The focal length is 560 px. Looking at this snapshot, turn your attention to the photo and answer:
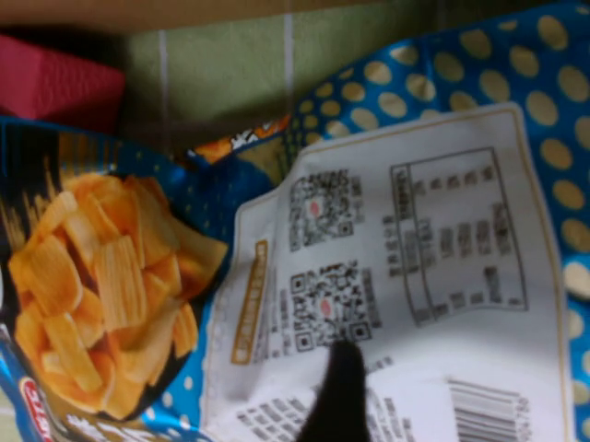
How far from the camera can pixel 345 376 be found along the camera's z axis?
0.097 m

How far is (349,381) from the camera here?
95 mm

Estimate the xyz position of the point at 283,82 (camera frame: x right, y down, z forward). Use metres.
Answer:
(-0.004, -0.058, 0.217)

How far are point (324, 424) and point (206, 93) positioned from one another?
17.3 centimetres

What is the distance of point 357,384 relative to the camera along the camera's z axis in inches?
3.73

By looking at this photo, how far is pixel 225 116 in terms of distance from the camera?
0.747 ft

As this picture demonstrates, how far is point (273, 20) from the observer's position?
8.48 inches

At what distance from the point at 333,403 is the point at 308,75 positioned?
153 millimetres

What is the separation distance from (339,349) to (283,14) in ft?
0.491

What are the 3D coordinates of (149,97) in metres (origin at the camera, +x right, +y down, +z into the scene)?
(-0.061, -0.058, 0.239)

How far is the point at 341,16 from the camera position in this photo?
0.683 ft

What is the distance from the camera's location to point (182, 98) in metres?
0.233

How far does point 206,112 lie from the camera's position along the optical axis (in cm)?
23.0

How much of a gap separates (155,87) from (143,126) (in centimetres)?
1.8

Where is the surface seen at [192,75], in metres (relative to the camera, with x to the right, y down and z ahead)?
(-0.041, -0.064, 0.229)

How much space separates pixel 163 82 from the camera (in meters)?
0.235
